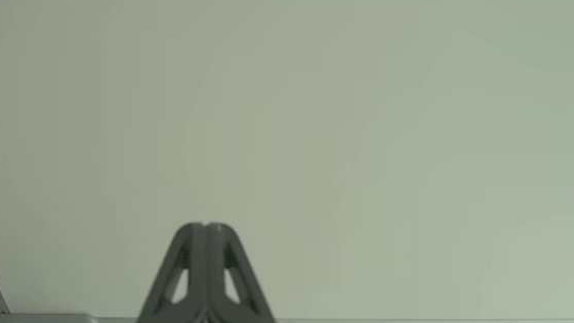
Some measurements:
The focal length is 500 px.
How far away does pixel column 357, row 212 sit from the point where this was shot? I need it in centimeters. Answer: 74.9 cm, roughly.
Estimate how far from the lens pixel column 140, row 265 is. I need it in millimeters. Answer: 767 mm, roughly.
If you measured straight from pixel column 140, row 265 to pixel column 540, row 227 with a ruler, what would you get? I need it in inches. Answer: Estimated: 23.3 in.
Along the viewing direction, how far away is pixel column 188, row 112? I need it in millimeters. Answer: Estimated at 667 mm.
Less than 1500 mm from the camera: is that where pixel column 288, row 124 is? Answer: Yes.
